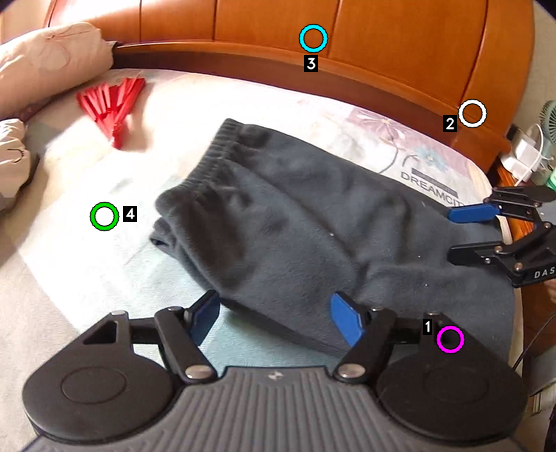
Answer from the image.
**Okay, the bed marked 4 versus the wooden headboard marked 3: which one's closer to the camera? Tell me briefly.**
The bed sits closer.

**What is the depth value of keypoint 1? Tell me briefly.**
Maybe 72 mm.

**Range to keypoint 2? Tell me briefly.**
That's 320 mm.

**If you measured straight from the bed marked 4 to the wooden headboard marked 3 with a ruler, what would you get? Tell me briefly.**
Somewhere around 443 mm.

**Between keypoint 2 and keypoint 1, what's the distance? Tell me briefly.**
I'd say 455 mm.

